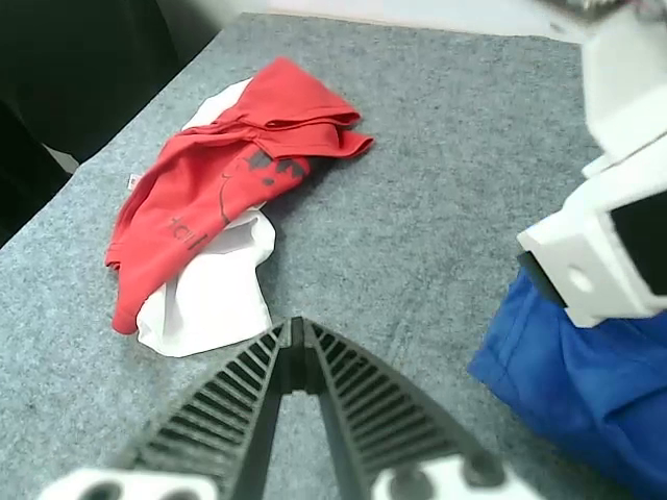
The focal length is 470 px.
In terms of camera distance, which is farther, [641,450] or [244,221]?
[244,221]

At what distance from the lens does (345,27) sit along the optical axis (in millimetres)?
561

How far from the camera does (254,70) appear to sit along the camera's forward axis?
543 mm

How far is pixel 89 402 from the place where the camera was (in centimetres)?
33.2

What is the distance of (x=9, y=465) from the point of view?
0.316 m

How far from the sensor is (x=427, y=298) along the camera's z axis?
0.332 meters

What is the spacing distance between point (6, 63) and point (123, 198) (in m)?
0.486

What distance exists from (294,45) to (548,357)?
17.85 inches

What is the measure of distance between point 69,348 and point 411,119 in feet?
1.154

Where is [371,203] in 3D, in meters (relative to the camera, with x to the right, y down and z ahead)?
(0.033, -0.040, 0.393)

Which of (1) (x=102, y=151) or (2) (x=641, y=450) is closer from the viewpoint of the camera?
(2) (x=641, y=450)

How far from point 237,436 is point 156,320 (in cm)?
26.7

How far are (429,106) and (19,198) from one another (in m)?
0.935

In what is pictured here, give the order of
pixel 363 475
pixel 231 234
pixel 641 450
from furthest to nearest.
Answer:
pixel 231 234, pixel 641 450, pixel 363 475

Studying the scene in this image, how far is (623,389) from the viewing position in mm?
252

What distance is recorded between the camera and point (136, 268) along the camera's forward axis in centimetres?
35.5

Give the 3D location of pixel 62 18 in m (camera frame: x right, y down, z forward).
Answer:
(-0.347, -0.300, 0.604)

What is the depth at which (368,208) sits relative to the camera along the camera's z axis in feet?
1.281

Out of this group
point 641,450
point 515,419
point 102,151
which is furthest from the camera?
point 102,151

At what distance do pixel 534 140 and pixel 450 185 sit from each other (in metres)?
0.086

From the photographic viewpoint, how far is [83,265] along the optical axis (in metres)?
0.412

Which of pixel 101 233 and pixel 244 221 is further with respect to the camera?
pixel 101 233

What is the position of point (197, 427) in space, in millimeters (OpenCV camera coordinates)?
(-26, 34, 90)
